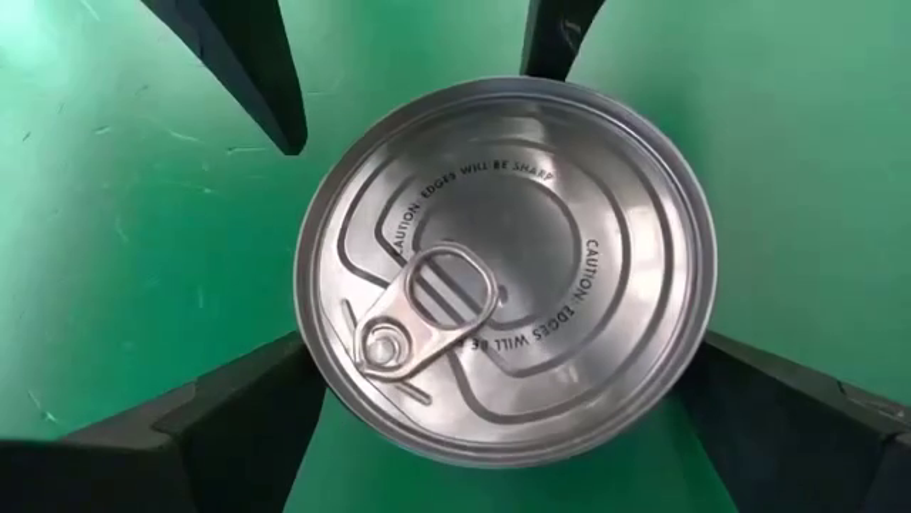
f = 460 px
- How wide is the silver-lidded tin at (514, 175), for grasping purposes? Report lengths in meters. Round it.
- About 0.07 meters.
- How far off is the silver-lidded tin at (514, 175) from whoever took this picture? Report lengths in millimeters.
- Close to 86 millimeters.
